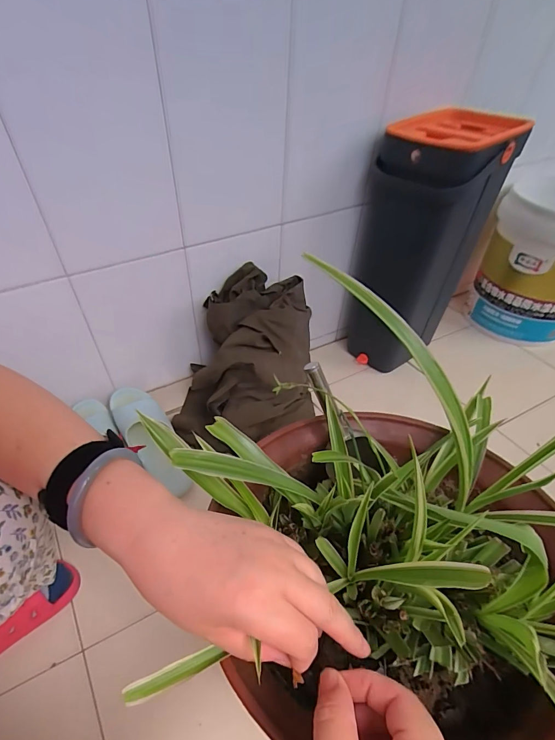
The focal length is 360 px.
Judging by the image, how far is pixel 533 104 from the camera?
1135 mm

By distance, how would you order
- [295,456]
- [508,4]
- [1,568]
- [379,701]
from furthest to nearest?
[508,4]
[295,456]
[1,568]
[379,701]

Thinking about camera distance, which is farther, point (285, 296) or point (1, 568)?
point (285, 296)

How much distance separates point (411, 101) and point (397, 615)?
108.5 centimetres

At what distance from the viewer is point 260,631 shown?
0.165 meters

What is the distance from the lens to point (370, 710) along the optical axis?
0.169 meters

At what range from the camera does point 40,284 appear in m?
0.575

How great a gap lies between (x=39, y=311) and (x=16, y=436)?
437 millimetres

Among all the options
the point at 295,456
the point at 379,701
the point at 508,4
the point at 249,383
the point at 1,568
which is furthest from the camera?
the point at 508,4

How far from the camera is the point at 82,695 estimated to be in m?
0.395

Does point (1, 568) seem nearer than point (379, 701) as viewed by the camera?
No

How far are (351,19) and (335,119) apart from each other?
26.9 centimetres

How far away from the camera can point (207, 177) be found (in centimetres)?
125.1

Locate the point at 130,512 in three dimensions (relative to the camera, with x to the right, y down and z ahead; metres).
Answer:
(-0.092, 0.090, 0.203)

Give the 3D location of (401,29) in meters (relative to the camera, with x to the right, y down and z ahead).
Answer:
(0.211, -0.574, 0.831)

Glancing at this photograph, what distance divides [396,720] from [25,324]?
0.685 m

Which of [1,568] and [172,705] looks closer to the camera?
[1,568]

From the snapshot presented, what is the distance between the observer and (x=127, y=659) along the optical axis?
1.409 feet

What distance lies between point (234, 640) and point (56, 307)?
598mm

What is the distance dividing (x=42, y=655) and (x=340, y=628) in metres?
0.525

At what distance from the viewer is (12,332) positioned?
583 millimetres

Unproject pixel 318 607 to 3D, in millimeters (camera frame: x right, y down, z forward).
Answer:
(23, 137, 183)

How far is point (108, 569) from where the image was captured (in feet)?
1.752
